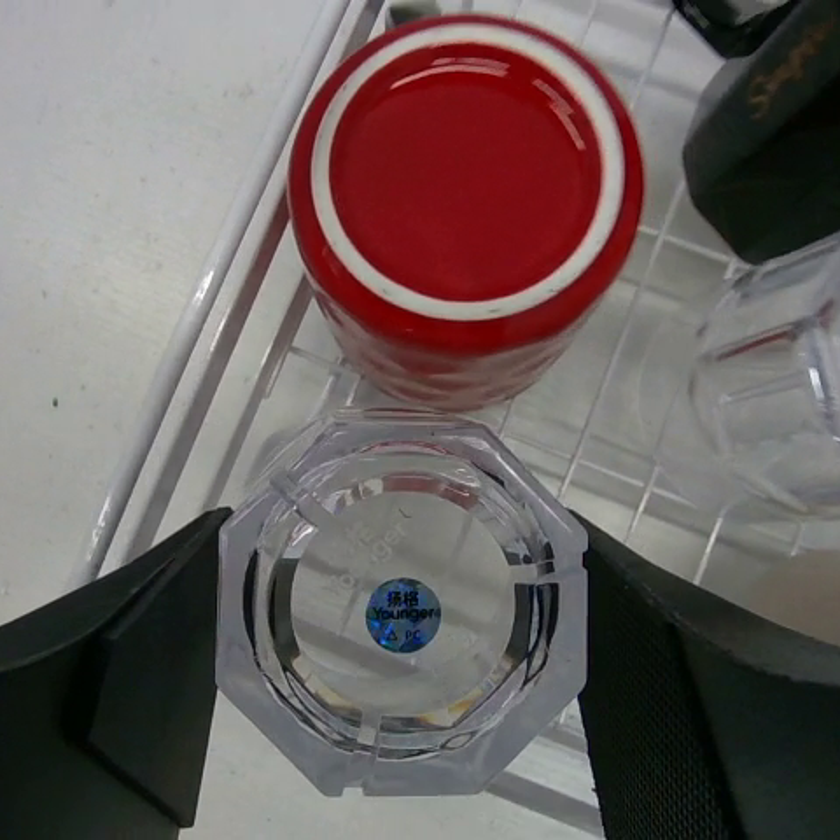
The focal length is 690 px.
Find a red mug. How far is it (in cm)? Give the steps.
Pixel: (464, 179)
Edge pixels: (311, 103), (595, 301)
Span in the image = √((595 − 311)² + (301 − 103)²) = 346 px
Real span ≈ 7.7 cm
Depth = focal length × real span ÷ span in the image = 690 × 7.7 ÷ 346 = 15.4 cm
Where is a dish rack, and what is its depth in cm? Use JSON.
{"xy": [251, 366], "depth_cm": 28.2}
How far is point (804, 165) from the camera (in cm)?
18.2
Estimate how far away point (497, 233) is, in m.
0.151
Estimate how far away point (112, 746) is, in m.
0.085
